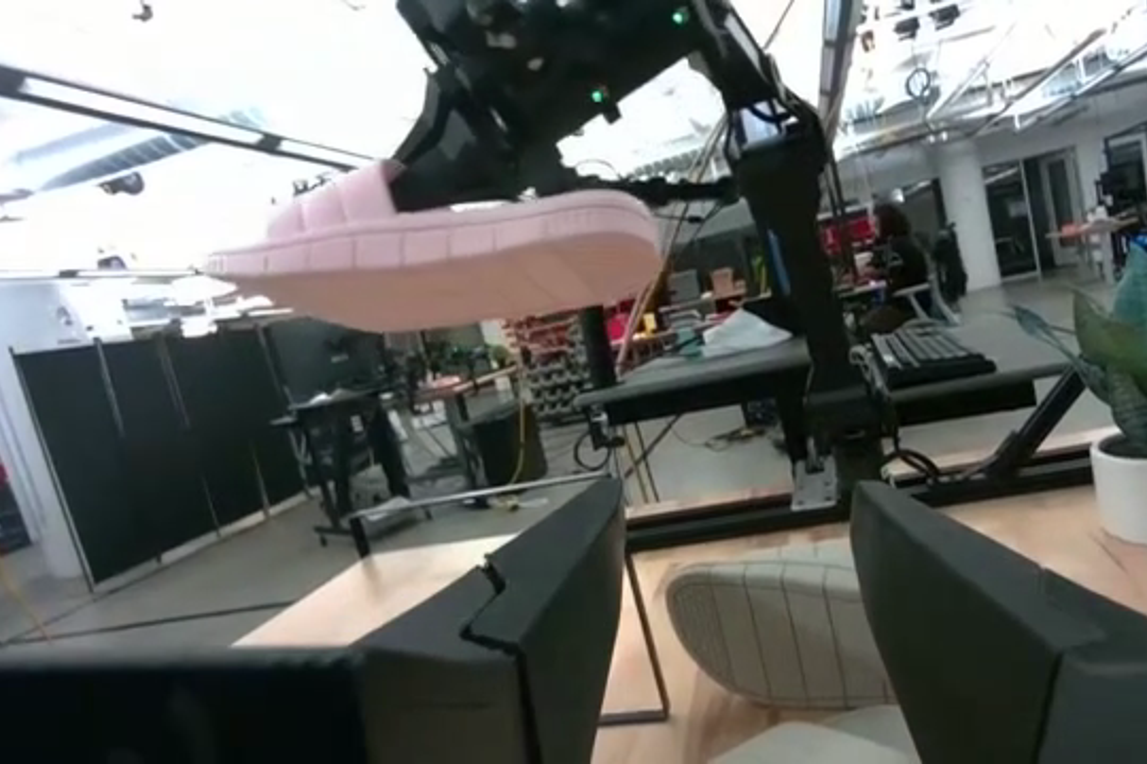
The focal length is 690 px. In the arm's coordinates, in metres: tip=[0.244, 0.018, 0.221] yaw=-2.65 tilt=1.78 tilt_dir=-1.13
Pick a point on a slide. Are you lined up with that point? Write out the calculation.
Slide: pixel (449, 242)
Spot straight below the gripper: below the image
Error right in the image ≈ -0.102 m
Error up in the image ≈ 0.226 m
Image right, in the arm's axes = (cos(yaw), sin(yaw)) = (cos(-2.65), sin(-2.65)) = (-0.882, -0.472)
Image up, in the arm's axes = (-sin(yaw), cos(yaw)) = (0.472, -0.882)
Move = error right × image right + error up × image up = -0.102 × (-0.882, -0.472) + 0.226 × (0.472, -0.882) = (0.197, -0.151) m
Target = tip + move = (0.244, 0.018) + (0.197, -0.151) = (0.441, -0.133) m
Length of the move = √(0.197² + (-0.151)²) = 0.248 m
Lined up (within 0.02 m)? 0.248 ≥ 0.02, so no
